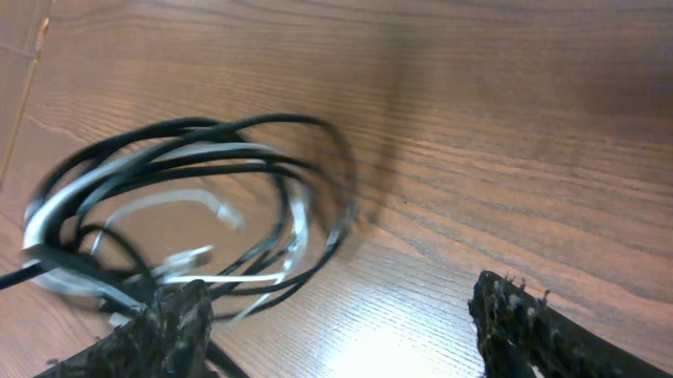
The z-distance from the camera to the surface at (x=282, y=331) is 13 inches.
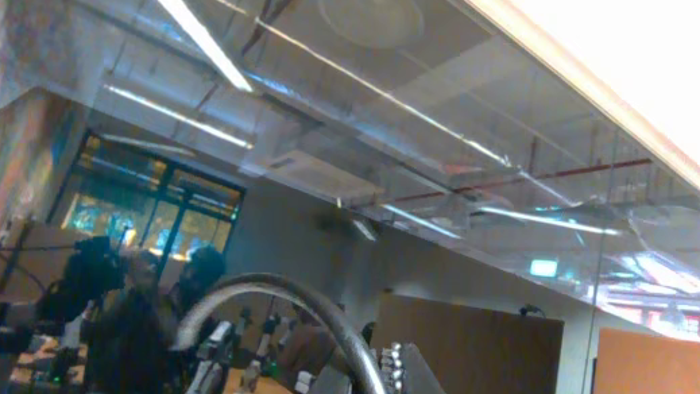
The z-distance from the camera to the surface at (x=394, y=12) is 50 inches.
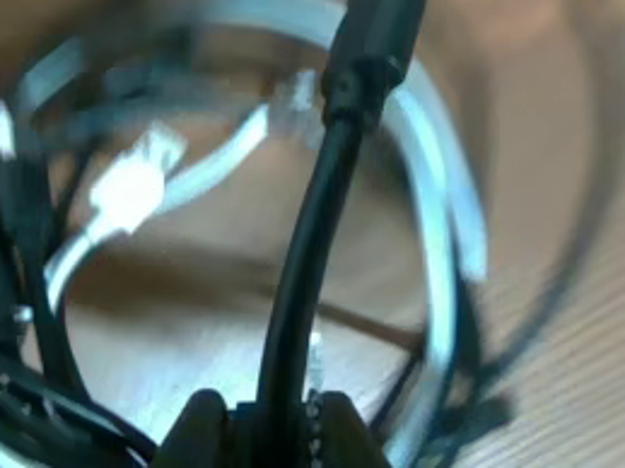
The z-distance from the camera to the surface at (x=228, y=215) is 10 inches.
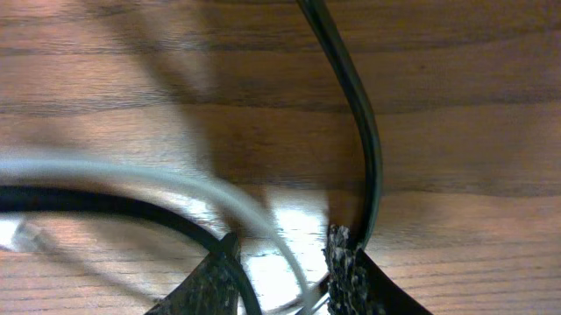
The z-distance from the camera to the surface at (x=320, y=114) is 3 inches.
